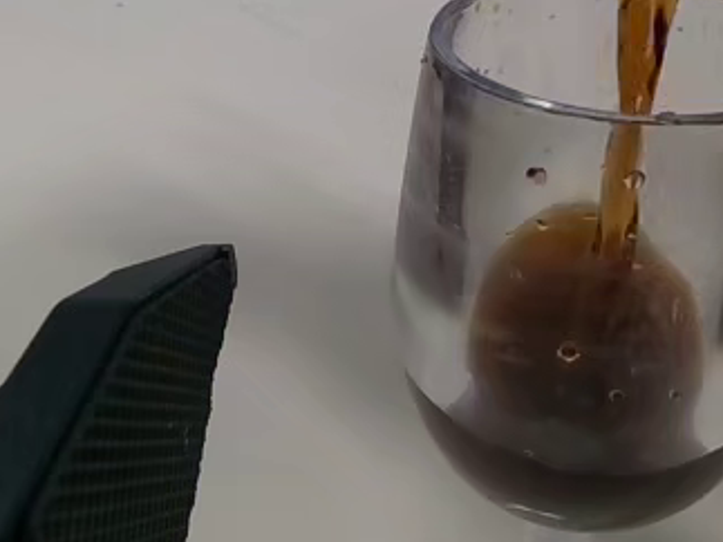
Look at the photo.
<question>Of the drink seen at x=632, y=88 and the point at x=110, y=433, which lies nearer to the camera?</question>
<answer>The point at x=110, y=433</answer>
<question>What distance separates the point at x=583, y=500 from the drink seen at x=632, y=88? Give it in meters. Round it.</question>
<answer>0.07 m</answer>
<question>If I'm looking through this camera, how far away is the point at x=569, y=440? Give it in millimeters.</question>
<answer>147 mm</answer>
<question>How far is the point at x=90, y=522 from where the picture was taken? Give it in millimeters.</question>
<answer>68 mm</answer>
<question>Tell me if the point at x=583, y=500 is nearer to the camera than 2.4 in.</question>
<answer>No</answer>
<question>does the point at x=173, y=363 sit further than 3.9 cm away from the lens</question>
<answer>Yes</answer>
